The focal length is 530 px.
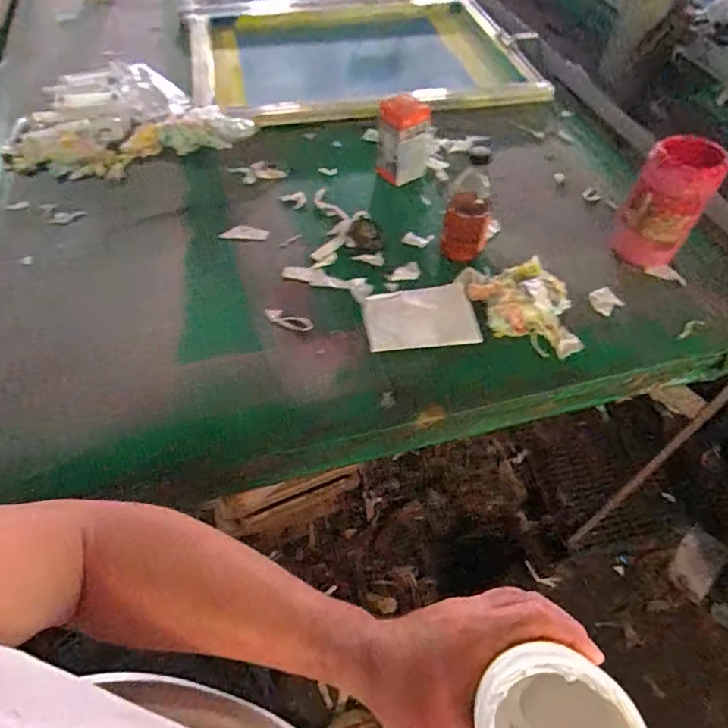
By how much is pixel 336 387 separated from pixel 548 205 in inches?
21.00

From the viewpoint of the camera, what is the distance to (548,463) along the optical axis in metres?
1.581

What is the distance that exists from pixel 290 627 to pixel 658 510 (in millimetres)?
1529

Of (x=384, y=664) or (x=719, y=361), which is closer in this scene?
(x=384, y=664)

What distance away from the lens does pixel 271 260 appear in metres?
0.831

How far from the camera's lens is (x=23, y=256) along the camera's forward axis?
2.618ft

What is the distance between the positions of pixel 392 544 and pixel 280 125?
1098 millimetres

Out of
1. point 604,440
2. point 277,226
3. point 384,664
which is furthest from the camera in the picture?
point 604,440

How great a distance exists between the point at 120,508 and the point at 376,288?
48.9cm

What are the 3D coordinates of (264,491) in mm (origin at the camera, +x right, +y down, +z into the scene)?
(-231, 292, 1216)

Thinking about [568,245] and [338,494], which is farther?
[338,494]

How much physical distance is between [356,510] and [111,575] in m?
1.125

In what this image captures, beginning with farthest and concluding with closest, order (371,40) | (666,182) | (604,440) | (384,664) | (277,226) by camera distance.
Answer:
(604,440) > (371,40) > (277,226) > (666,182) > (384,664)

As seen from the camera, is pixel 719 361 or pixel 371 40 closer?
pixel 719 361

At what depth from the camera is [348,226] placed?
86.2cm

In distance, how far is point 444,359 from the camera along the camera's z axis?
2.350 feet

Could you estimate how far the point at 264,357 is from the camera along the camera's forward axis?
0.722 metres

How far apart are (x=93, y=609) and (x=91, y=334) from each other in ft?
1.603

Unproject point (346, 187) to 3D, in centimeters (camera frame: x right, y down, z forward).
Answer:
(-3.1, -31.0, 92.9)

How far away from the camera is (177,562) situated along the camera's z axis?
39.0cm

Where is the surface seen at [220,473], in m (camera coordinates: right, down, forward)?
(-0.179, 0.136, 0.653)

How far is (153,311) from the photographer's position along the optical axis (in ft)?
2.505

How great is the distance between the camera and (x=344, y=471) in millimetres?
1320
